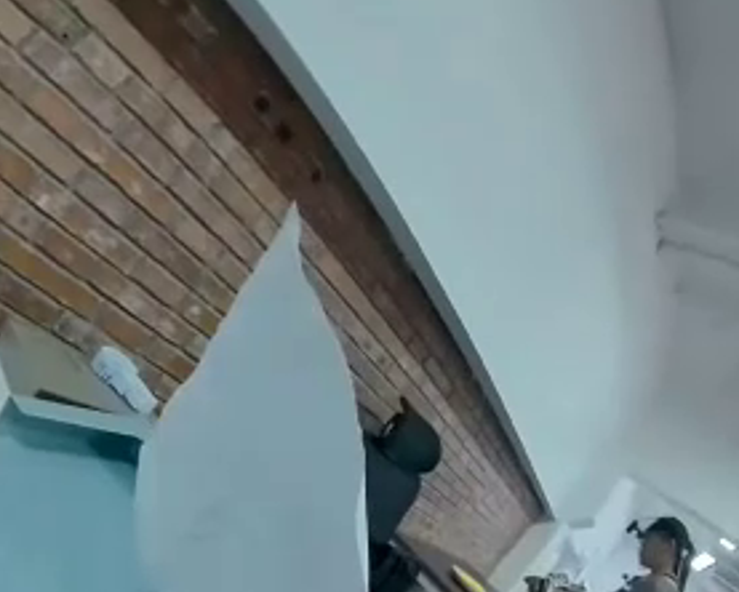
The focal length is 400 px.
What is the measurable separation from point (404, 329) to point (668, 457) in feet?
10.15

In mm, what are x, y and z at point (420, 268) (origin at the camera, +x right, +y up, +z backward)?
(131, 75, -1075)

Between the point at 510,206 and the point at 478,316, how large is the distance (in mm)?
328

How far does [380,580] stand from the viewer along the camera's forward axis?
0.85 m

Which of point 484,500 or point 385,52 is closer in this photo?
point 385,52

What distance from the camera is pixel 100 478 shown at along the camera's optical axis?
15.16 inches

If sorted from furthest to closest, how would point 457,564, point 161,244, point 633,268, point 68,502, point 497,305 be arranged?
point 633,268 > point 457,564 > point 497,305 > point 161,244 > point 68,502

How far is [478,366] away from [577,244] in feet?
2.00

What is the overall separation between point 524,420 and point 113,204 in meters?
1.63

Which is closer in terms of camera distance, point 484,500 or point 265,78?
point 265,78

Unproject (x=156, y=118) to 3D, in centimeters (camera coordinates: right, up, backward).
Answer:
(-37.6, 34.0, -69.6)

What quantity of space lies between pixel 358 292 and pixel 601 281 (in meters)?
1.21

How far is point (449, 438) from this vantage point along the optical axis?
153.5cm

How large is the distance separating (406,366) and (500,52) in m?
0.91

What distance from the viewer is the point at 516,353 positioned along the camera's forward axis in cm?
140.8

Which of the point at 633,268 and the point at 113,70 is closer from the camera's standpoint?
the point at 113,70

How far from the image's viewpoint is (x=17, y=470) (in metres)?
0.29

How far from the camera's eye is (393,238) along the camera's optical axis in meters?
1.10

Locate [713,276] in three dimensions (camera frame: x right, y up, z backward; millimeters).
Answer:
(2160, 258, -2195)

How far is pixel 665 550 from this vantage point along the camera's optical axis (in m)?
0.88

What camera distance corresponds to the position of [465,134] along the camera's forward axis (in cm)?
97.8

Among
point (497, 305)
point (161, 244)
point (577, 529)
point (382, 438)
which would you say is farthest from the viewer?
point (577, 529)

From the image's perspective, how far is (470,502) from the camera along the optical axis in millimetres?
1861
